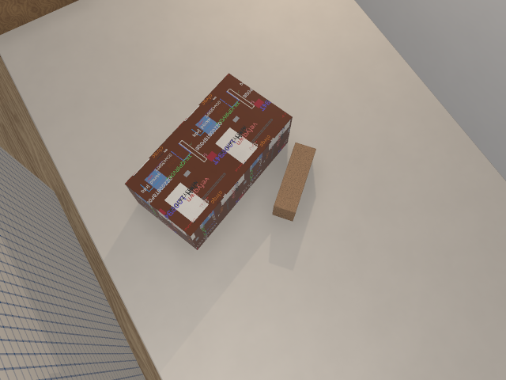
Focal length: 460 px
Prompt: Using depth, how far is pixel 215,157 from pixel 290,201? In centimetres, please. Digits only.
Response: 14.2

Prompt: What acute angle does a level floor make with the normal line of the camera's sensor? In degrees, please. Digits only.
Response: 70

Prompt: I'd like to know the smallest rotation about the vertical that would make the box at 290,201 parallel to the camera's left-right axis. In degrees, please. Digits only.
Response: 71

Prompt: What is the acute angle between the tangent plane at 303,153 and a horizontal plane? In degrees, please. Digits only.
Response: 0

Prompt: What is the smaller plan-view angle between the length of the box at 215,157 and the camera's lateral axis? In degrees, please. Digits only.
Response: 52

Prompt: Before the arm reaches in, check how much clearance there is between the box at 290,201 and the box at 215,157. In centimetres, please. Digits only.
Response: 2.1

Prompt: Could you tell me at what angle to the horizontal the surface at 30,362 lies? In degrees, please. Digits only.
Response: 90

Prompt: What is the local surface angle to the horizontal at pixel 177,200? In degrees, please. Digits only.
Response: 0

